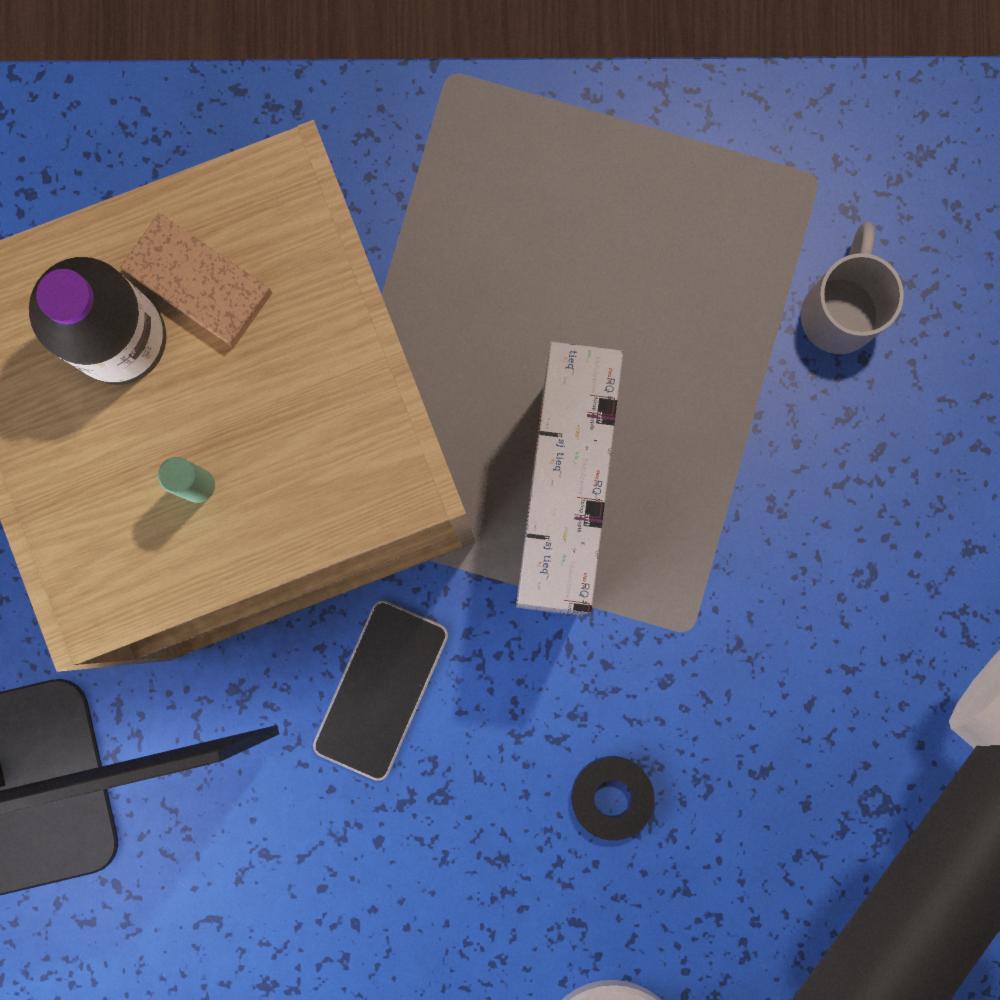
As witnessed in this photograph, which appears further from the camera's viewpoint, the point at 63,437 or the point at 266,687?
the point at 266,687

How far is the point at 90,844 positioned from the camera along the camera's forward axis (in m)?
1.729

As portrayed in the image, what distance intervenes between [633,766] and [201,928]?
39.6 centimetres

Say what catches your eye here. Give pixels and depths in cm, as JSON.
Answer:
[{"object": "mug", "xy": [853, 299], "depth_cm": 176.4}]

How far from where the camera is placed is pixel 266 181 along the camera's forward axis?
1.324 meters

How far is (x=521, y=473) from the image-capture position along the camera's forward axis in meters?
1.758

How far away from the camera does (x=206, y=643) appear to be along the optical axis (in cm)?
173.8

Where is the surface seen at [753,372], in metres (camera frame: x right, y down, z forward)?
(0.221, -0.111, 1.764)

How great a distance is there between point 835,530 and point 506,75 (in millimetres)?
493

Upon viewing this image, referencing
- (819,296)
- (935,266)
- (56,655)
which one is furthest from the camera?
(935,266)

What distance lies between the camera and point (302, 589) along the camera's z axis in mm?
1524

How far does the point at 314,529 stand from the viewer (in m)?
1.309

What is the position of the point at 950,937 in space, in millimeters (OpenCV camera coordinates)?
(257, 250, 1153)

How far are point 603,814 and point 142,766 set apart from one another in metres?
0.514

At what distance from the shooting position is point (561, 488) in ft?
4.840

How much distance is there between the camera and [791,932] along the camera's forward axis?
1733 mm

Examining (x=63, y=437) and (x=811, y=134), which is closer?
(x=63, y=437)

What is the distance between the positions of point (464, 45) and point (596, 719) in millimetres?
1286
